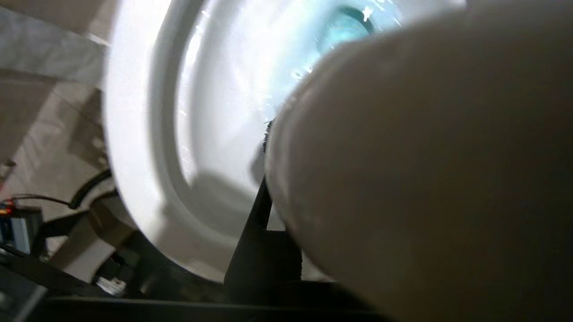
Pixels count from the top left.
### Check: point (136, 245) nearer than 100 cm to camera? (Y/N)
Y

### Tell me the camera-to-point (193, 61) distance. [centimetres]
roughly 30 cm

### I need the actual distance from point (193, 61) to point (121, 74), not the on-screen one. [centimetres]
roughly 8 cm

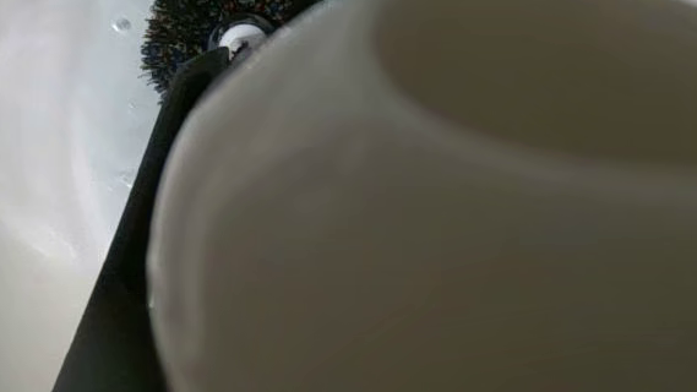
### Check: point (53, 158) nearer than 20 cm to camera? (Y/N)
N

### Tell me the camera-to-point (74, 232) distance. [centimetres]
roughly 38 cm

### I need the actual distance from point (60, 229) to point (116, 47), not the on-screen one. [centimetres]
roughly 10 cm

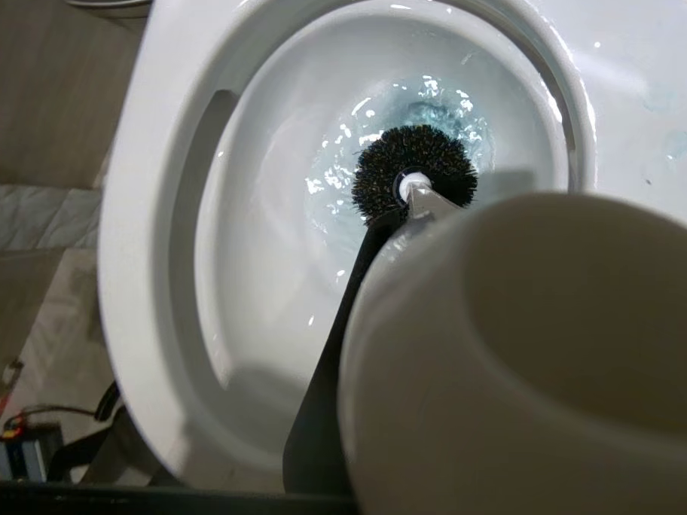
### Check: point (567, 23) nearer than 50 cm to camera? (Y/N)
Y

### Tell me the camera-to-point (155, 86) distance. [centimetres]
roughly 34 cm

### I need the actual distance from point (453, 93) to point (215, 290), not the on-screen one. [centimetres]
roughly 28 cm

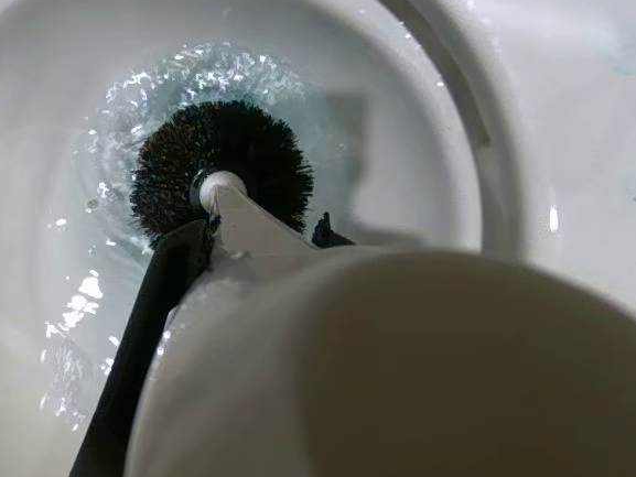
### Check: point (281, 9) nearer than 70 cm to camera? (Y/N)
Y

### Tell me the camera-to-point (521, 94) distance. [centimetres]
roughly 25 cm

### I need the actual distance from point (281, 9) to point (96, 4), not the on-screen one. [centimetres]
roughly 8 cm

